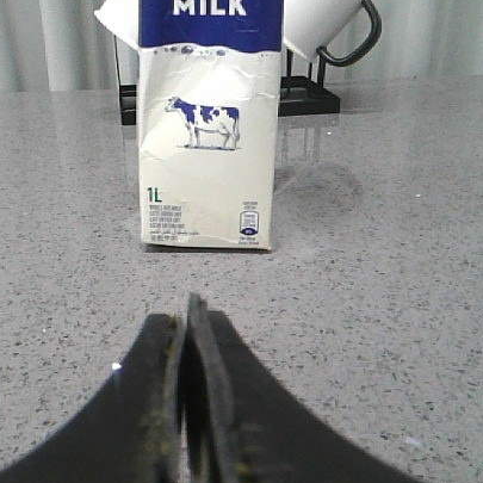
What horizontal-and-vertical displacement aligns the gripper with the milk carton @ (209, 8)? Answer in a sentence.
Aligning the claw with the milk carton in the gripper's frame takes 1.6 cm right and 6.7 cm up.

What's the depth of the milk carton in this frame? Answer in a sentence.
The milk carton has a depth from the camera of 28.1 cm.

